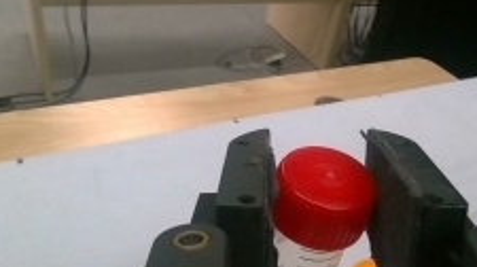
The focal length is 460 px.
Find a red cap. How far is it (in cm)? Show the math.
Pixel: (325, 200)
Edges: (279, 193), (372, 204)
Size in pixels = √((372 - 279)² + (204 - 193)²) = 94 px
Actual size ≈ 2.0 cm
Depth = focal length · actual size / size in pixels = 460 · 2.0 / 94 = 9.8 cm
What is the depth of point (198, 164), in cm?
41.2
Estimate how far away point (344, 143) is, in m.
0.477
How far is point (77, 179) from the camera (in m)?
0.372
